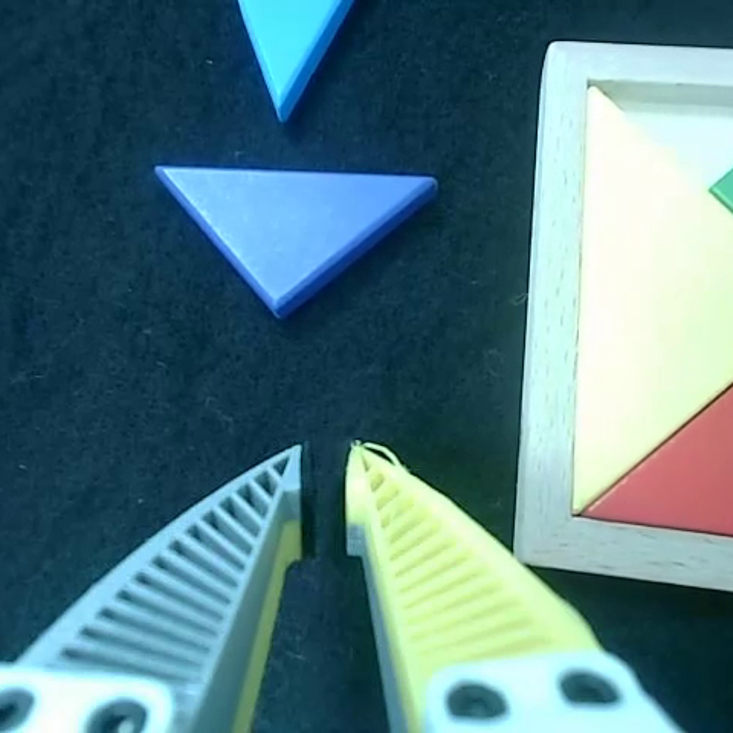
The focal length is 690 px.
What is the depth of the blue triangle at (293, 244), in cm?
15.8
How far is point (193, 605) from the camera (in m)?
0.09
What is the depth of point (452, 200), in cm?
16.1
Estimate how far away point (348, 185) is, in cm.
15.5
